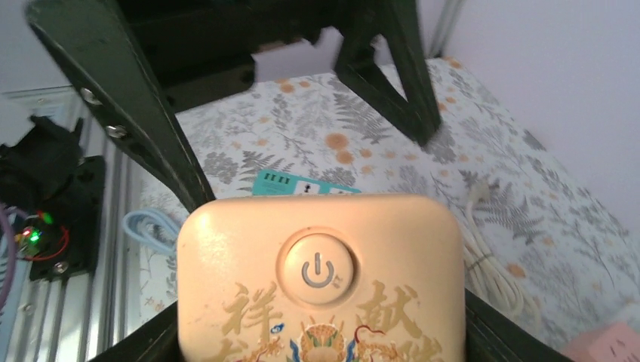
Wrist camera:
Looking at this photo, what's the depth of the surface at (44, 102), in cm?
Roughly 59.2 centimetres from the viewpoint.
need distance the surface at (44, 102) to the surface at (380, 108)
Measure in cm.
70.2 centimetres or so.
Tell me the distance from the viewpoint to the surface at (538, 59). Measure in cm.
57.9 centimetres from the camera.
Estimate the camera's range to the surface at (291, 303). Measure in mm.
Roughly 59 millimetres.
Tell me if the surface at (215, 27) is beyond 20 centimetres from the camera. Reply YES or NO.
NO.
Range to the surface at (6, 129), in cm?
The camera is 32.5 centimetres from the surface at (6, 129).
